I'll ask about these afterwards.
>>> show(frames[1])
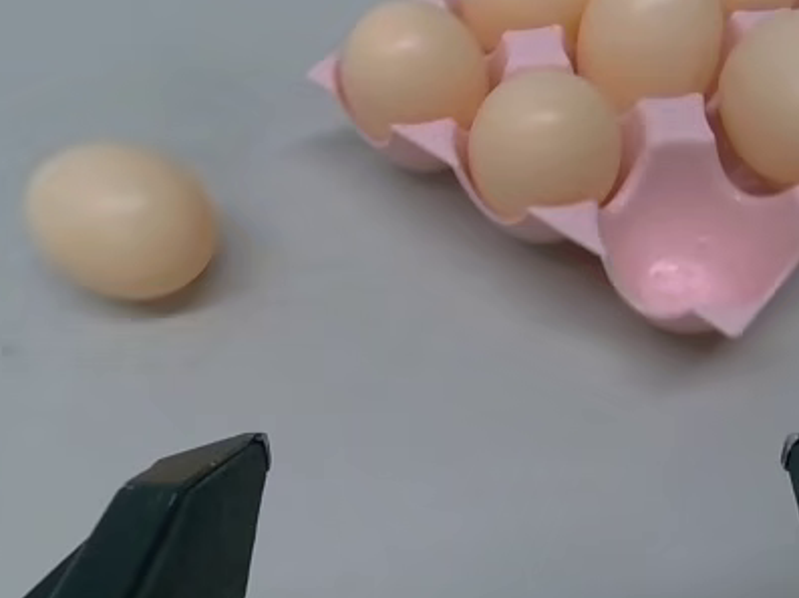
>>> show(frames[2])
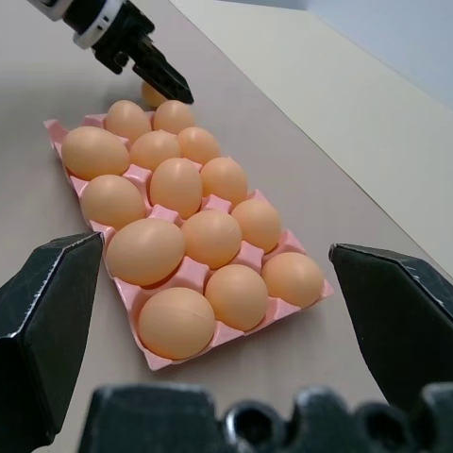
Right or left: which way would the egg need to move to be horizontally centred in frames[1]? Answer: left
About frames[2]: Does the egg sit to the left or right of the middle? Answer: left
